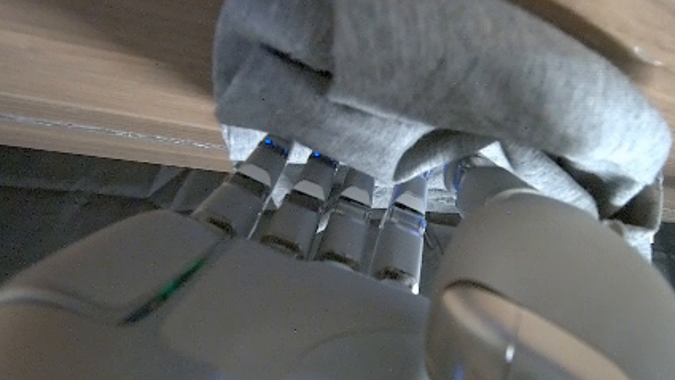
How far from pixel (89, 329) is pixel (470, 38)?
[A] 78 mm [B] 38 mm
A
How much distance separates the camera from pixel (89, 329)?
[A] 115 mm [B] 57 mm [C] 233 mm
B
Is the camera more than 50 mm away from pixel (225, 341)?
[A] Yes [B] No
A
How far back from the lens is pixel (470, 38)?
[A] 32 mm [B] 129 mm [C] 259 mm [D] 64 mm
D
what is distance between pixel (121, 296) and pixel (164, 314)
Use millimetres. A rough figure will do.
7 mm
In the actual world, pixel (436, 48) is how far from pixel (225, 341)?
[A] 61 mm [B] 95 mm
A
What depth does the camera see pixel (484, 24) at?
[A] 122 mm [B] 64 mm
B
Camera-to-pixel (436, 48) range?
[A] 30 mm [B] 44 mm [C] 65 mm [D] 96 mm
C
